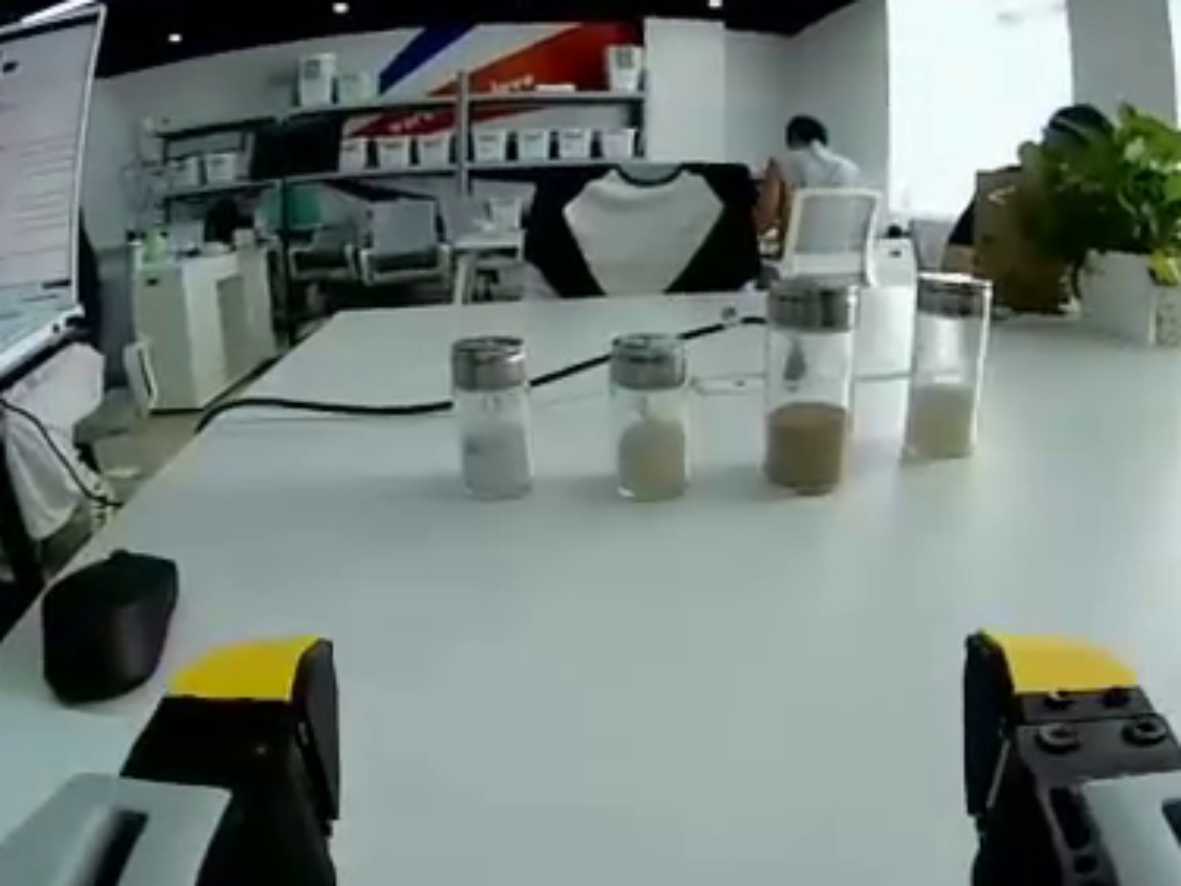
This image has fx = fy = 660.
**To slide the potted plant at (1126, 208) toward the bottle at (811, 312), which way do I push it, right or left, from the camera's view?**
Left.

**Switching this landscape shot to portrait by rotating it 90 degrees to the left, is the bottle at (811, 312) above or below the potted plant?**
Below.

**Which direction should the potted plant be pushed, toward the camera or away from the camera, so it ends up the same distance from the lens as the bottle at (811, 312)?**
Toward the camera.

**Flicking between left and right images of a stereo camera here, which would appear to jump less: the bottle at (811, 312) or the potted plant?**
The potted plant.

